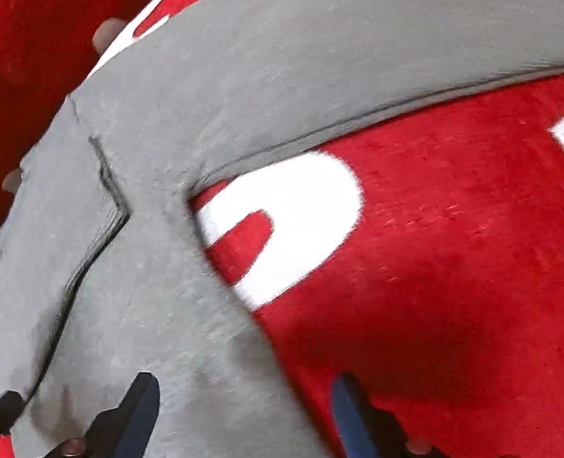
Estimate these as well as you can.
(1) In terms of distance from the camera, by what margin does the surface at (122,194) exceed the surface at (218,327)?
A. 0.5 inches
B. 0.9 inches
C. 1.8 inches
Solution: C.
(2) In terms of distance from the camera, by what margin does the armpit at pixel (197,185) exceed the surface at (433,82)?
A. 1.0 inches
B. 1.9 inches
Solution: B.
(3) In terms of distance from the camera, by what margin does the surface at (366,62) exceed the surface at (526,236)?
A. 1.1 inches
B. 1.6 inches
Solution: B.
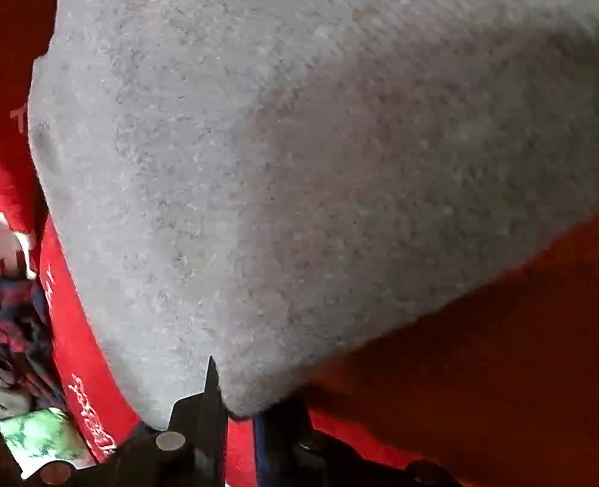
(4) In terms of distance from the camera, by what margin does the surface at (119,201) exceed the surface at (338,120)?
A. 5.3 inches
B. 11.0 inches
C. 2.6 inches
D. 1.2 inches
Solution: C.
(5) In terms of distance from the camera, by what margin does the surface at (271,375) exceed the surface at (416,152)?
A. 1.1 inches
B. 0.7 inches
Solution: A.
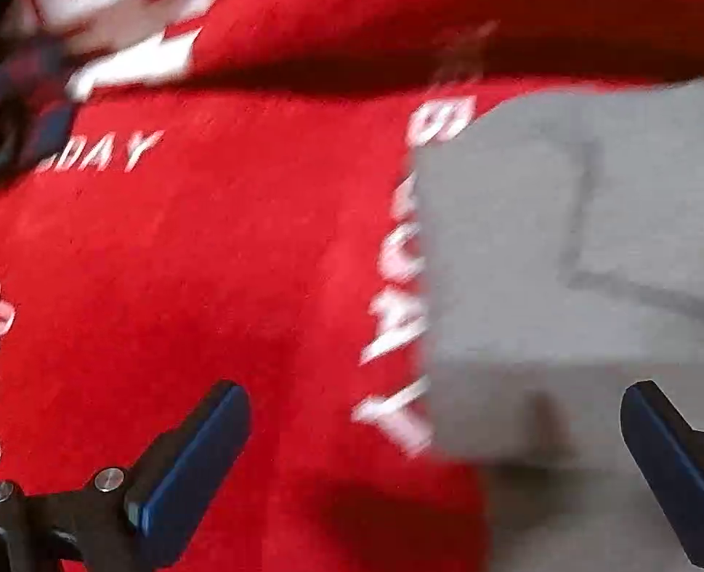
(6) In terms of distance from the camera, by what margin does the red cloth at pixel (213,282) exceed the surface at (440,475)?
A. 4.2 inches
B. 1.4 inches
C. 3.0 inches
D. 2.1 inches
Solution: D.
